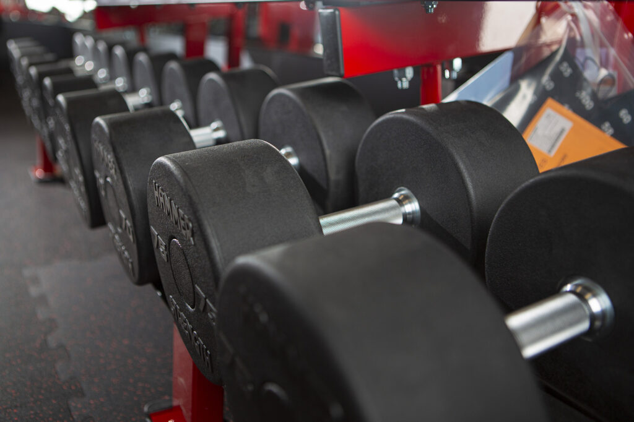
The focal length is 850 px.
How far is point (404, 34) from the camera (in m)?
0.917
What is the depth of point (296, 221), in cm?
67.1
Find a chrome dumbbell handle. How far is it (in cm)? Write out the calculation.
Pixel: (561, 318)
Opposite edges: (513, 336), (610, 300)
Size in pixels = sqrt((610 - 513)^2 + (336 - 300)^2) = 103 px
Physical size ≈ 7.7 cm
Depth = focal length * physical size / size in pixels = 850 * 7.7 / 103 = 63.5 cm
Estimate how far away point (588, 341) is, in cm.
66.8
